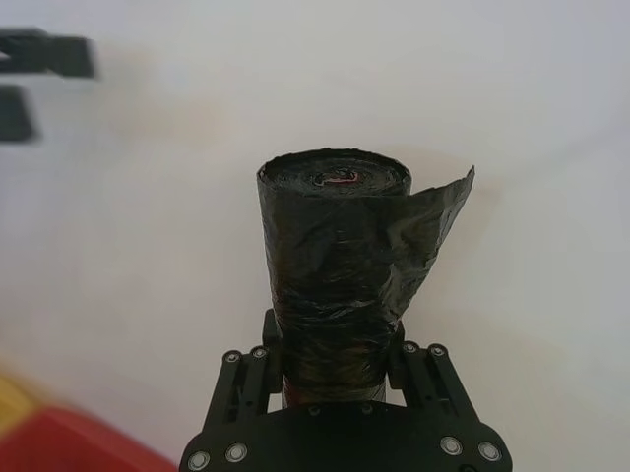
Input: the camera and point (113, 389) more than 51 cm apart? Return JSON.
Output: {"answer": false}
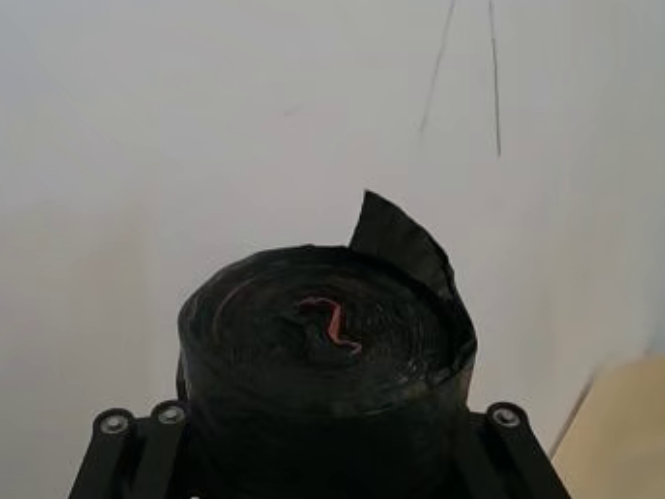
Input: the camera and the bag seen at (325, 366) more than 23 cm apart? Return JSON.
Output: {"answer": false}
